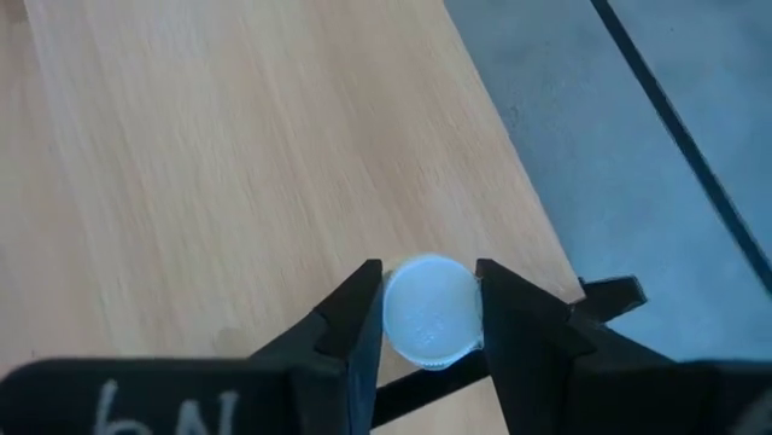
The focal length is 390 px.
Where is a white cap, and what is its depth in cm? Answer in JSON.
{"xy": [432, 306], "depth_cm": 9.4}
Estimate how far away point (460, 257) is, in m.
0.17
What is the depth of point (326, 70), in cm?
19.0
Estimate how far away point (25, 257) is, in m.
0.28
